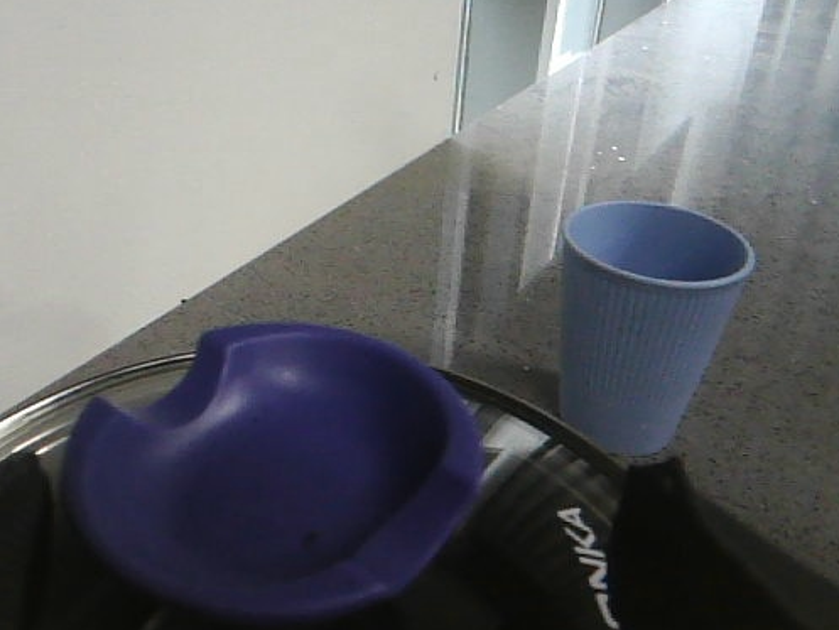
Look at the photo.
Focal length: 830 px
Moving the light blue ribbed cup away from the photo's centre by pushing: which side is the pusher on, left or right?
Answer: left
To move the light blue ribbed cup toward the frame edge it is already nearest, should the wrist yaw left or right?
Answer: left
